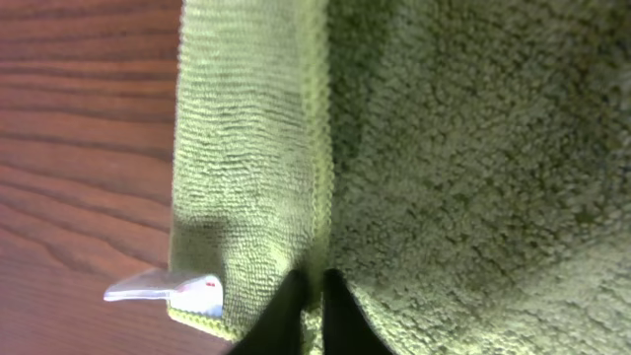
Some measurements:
you're the gripper. is the cloth at (x=478, y=118) less than 40 mm from your fingertips?
=> no
